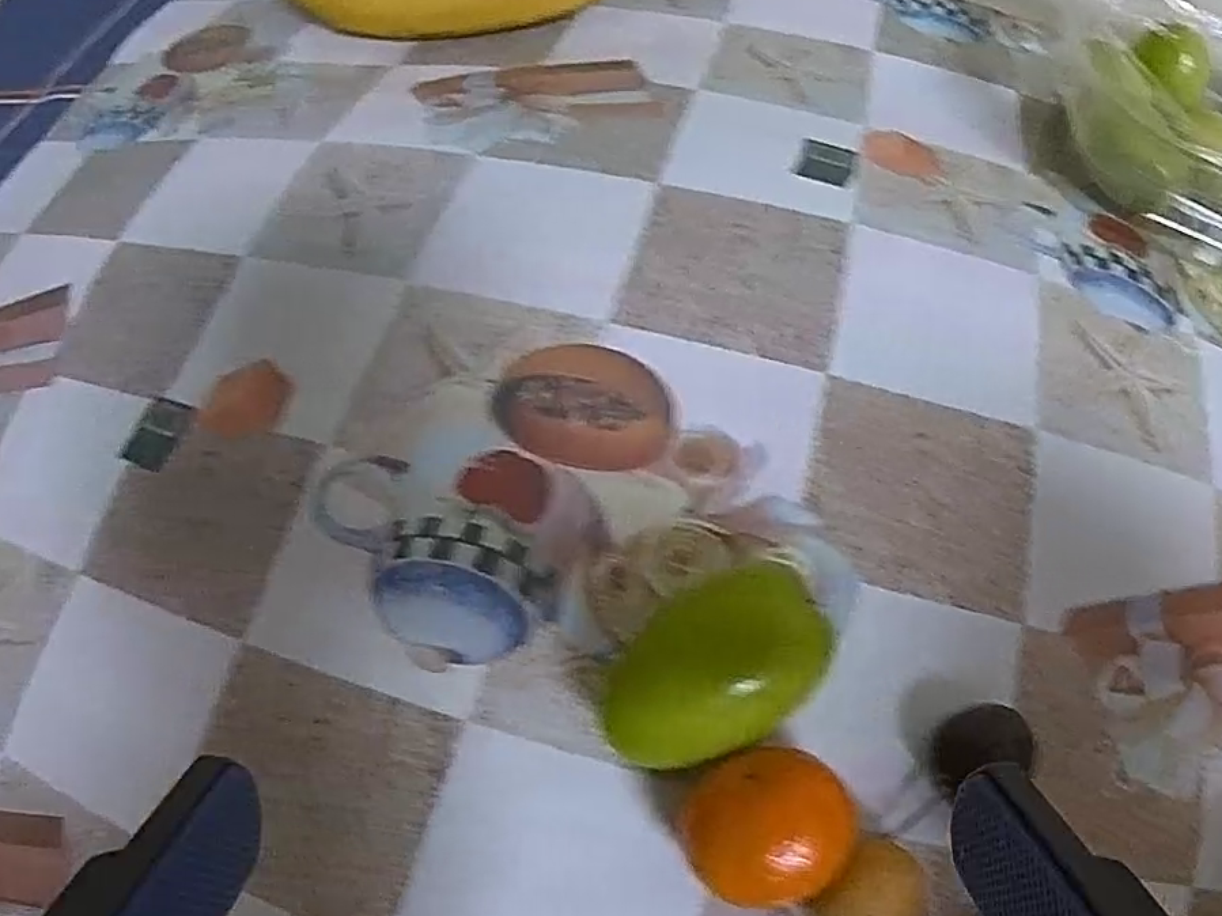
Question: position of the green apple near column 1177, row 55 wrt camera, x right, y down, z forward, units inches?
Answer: 9.8, -7.8, 10.0

